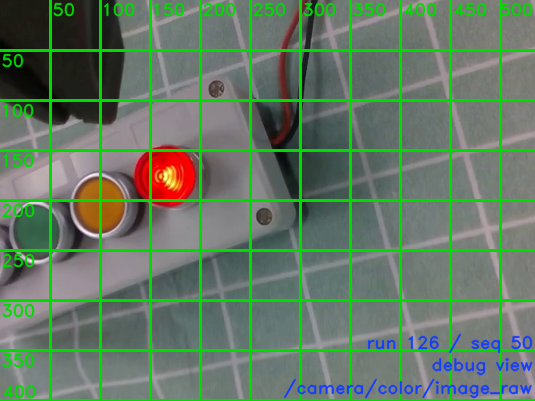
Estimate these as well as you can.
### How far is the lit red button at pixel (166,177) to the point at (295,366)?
0.133m

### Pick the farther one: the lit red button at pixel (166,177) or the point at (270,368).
The point at (270,368)

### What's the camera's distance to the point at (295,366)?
0.277m

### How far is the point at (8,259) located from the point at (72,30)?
0.184m

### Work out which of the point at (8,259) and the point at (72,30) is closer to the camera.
The point at (72,30)

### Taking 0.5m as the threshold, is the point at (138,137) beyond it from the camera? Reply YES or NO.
NO

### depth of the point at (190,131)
0.219m

